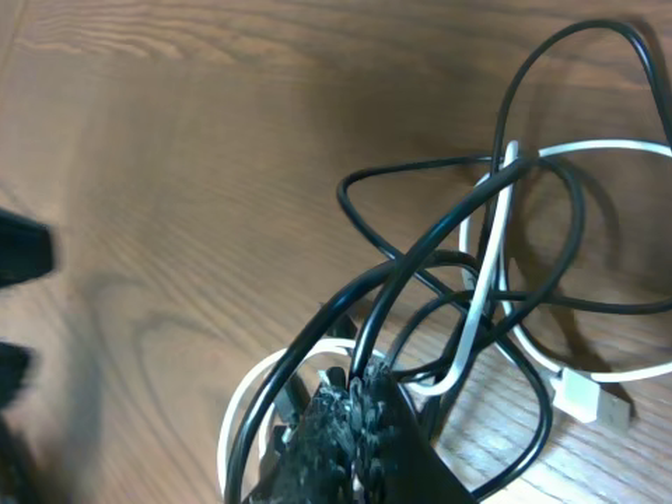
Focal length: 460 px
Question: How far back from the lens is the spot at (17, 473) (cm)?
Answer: Its depth is about 38.9 cm.

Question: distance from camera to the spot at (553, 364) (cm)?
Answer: Looks like 17.0 cm.

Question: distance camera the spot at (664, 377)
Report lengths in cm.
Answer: I'd estimate 15.0 cm.

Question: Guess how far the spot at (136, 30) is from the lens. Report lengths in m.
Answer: Looks like 0.445 m.

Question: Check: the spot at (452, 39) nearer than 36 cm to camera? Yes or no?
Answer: Yes.

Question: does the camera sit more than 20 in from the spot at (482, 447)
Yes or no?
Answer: No.

